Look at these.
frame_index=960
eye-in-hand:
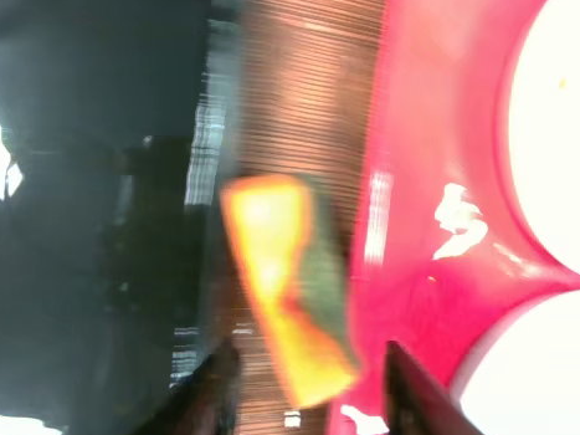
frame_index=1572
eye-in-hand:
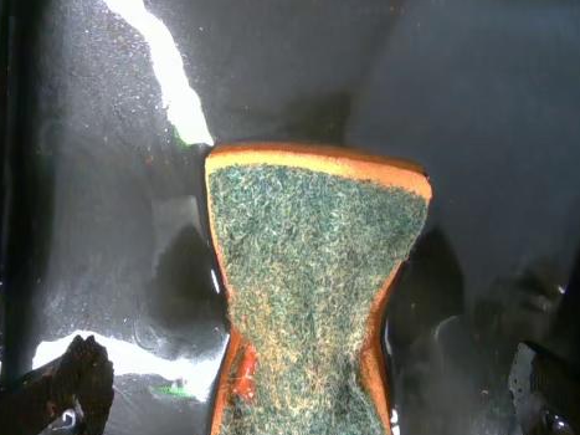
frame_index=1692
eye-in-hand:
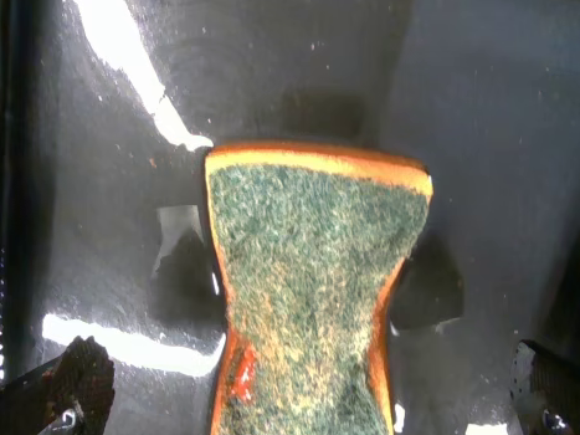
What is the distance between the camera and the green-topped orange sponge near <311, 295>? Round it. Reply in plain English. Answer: Depth: 0.10 metres.
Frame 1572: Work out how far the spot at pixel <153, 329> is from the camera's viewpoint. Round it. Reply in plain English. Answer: That's 0.13 metres.
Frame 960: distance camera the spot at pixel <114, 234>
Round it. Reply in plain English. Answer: About 0.17 metres from the camera.
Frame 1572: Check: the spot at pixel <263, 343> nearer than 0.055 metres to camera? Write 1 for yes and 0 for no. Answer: 0
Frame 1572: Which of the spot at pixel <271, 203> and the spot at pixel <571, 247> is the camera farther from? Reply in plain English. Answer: That's the spot at pixel <571, 247>.
